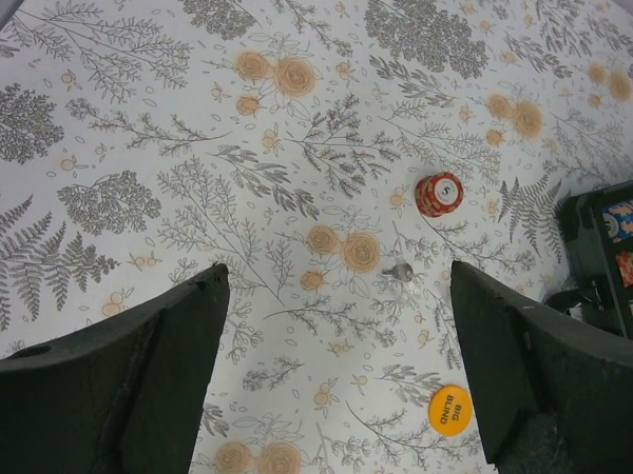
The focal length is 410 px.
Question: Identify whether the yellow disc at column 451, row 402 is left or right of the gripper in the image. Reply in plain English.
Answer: Horizontally, the yellow disc at column 451, row 402 is offset from the gripper to the right.

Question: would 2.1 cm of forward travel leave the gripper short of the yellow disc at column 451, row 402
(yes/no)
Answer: yes

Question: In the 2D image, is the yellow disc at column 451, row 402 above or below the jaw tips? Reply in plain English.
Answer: The yellow disc at column 451, row 402 appears below the jaw tips in the 2D image.

